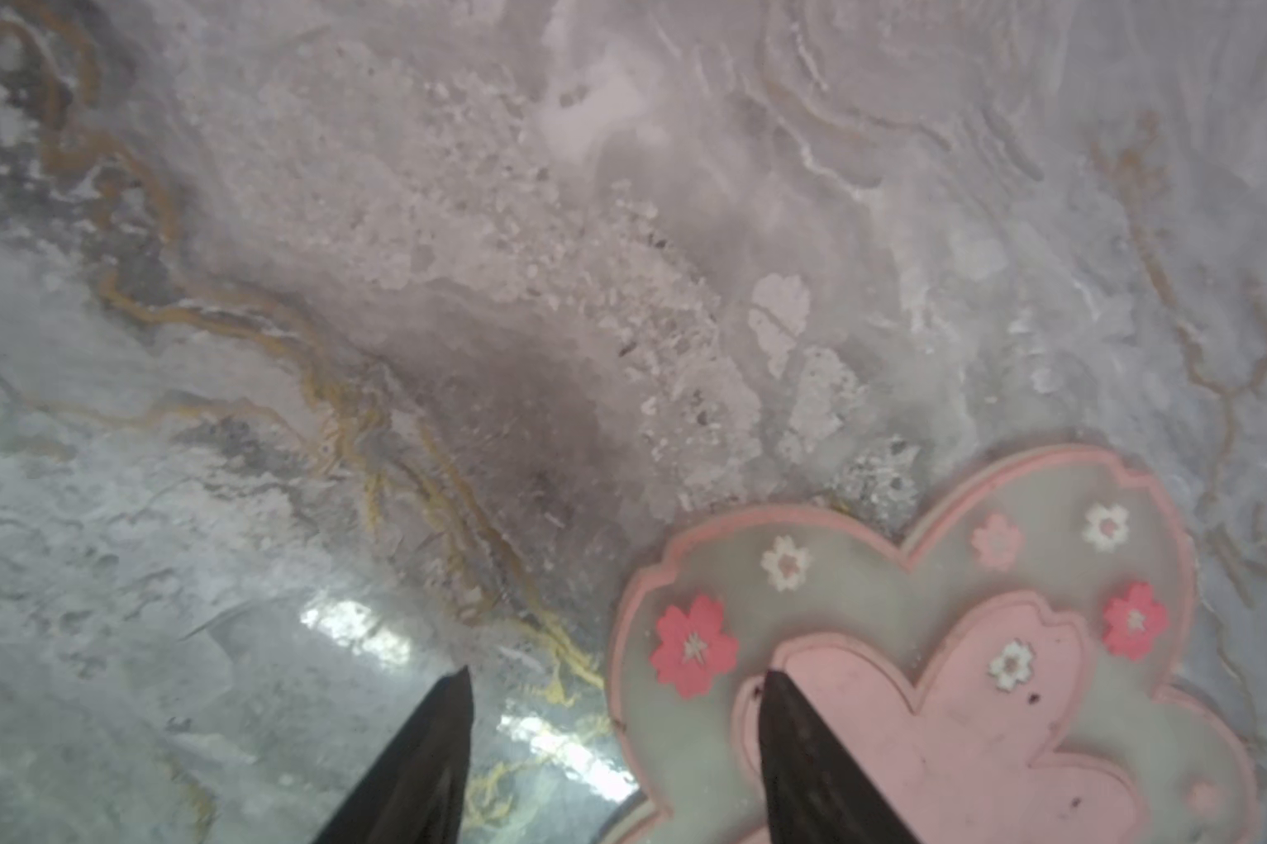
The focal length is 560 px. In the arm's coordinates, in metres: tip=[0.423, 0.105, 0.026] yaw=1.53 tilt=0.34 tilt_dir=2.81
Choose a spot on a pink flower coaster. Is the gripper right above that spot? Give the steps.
Pink flower coaster: at (982, 649)
Where the gripper would land: (603, 656)
Gap right in the image ~ 0.078 m
Gap up in the image ~ -0.004 m
Image right, in the arm's axes = (cos(yaw), sin(yaw)) = (cos(1.53), sin(1.53)) = (0.041, 0.999)
Image up, in the arm's axes = (-sin(yaw), cos(yaw)) = (-0.999, 0.041)
Move = gap right * image right + gap up * image up = 0.078 * (0.041, 0.999) + (-0.004) * (-0.999, 0.041) = (0.007, 0.078) m
New position = tip + move = (0.423, 0.105) + (0.007, 0.078) = (0.430, 0.183) m
Length of the move = sqrt(0.007**2 + 0.078**2) = 0.078 m
Lined up (within 0.02 m)? 0.078 >= 0.02, so no
